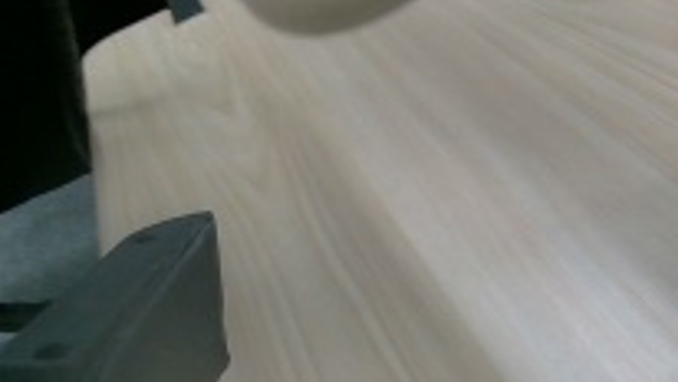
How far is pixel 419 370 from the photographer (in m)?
0.200

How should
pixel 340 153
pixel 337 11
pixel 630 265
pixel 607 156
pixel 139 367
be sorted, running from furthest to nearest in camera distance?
pixel 340 153, pixel 607 156, pixel 630 265, pixel 337 11, pixel 139 367

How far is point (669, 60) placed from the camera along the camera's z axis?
0.264 metres

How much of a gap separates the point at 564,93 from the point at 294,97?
0.130 meters

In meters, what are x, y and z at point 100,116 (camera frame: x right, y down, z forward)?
(-0.125, -0.039, 0.398)

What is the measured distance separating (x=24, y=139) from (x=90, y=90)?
909 mm

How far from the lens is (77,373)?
66 mm

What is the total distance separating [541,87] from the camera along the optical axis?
281mm

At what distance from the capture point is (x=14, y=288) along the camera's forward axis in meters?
1.427

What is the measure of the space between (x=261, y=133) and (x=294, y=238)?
80 mm

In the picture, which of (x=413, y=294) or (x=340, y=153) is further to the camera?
(x=340, y=153)

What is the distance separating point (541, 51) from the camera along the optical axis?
0.301 metres

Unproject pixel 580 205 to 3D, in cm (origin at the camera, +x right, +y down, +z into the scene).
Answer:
(7.9, 0.5, 22.5)

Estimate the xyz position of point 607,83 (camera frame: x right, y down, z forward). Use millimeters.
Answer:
(103, -41, 266)

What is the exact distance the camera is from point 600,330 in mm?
188

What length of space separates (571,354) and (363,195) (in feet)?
0.352

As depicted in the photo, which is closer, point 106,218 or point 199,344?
point 199,344

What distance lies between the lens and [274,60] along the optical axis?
14.98 inches

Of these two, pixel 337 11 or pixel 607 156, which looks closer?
pixel 337 11

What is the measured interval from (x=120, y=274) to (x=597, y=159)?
19.1 centimetres

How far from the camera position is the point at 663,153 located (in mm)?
229

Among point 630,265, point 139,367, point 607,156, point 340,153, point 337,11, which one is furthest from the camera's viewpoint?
point 340,153

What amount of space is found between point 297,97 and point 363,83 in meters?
0.033
